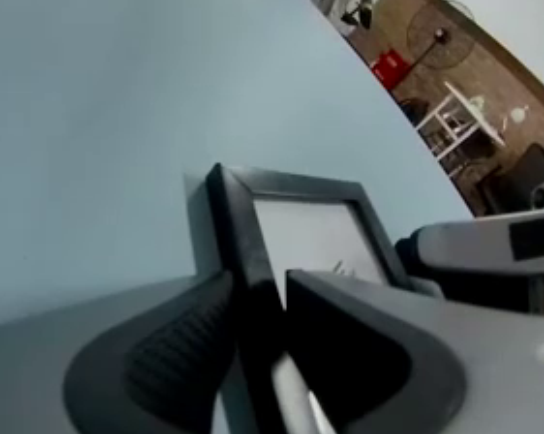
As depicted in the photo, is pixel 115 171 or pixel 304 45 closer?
pixel 115 171

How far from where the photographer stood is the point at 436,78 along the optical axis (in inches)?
114.21

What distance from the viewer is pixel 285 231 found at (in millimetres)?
144

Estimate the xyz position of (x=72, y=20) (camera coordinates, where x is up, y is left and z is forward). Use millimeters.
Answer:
(118, 130, 132)

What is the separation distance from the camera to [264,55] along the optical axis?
268 mm

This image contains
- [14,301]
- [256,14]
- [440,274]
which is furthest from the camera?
[256,14]

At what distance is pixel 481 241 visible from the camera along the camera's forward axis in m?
0.13

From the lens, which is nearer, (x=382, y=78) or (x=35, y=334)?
(x=35, y=334)

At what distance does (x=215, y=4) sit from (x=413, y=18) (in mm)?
3976

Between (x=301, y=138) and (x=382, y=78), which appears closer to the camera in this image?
(x=301, y=138)

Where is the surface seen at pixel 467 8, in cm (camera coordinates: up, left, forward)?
(214.4, -228.4, 237.1)

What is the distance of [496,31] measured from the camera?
223.2 cm

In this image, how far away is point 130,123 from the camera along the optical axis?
132mm

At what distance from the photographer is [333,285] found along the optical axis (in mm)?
97

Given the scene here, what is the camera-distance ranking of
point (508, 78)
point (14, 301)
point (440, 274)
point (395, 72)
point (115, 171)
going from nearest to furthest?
point (14, 301), point (115, 171), point (440, 274), point (508, 78), point (395, 72)

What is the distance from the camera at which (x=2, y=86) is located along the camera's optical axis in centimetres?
9.2

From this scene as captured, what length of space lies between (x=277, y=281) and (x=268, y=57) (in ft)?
0.79

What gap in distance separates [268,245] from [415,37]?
157.71 inches

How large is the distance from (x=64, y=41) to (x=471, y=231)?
9.77 inches

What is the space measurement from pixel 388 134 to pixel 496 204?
227.8 cm

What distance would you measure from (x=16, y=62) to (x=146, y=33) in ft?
0.33

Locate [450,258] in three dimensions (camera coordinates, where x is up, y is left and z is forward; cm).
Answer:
(-2.5, -8.9, 14.1)

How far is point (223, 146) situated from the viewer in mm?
166
